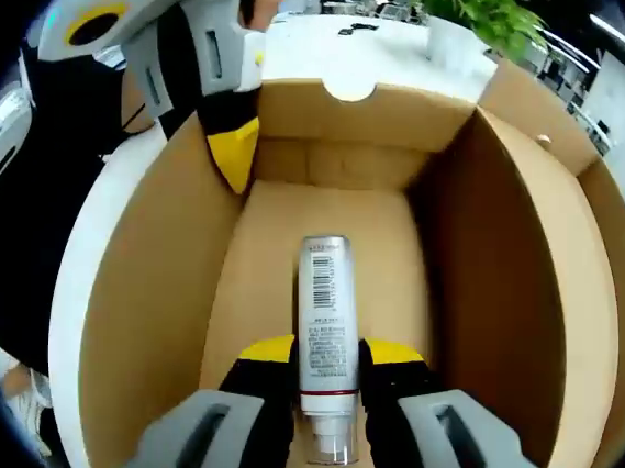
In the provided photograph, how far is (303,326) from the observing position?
106 millimetres

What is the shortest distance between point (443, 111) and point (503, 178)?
53mm

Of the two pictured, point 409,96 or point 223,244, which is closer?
point 409,96

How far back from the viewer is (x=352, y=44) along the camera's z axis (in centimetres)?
45.4

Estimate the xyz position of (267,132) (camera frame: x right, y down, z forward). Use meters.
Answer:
(-0.029, -0.064, 0.135)

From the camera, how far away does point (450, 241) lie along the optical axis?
0.13 meters

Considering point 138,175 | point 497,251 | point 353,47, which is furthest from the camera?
point 353,47

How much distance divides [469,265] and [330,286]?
82mm

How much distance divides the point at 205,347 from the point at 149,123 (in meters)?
0.33

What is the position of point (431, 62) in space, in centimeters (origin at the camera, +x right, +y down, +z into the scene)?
(29.8, -44.2, 41.1)

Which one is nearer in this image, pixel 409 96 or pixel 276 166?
pixel 409 96

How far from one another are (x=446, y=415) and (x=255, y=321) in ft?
0.38

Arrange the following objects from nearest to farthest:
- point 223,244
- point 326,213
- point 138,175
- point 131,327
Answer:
point 131,327
point 223,244
point 326,213
point 138,175

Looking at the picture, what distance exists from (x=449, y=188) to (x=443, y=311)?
8.3 cm

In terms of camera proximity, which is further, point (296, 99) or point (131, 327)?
point (296, 99)

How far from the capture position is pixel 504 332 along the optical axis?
0.07 m

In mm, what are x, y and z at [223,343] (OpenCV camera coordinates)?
(-56, 67, 125)

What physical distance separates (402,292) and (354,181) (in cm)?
8.8

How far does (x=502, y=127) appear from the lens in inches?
3.55

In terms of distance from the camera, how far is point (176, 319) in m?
0.10

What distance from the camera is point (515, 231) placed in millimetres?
74

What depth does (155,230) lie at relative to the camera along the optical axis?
0.08m

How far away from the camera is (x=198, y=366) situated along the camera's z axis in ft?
0.37
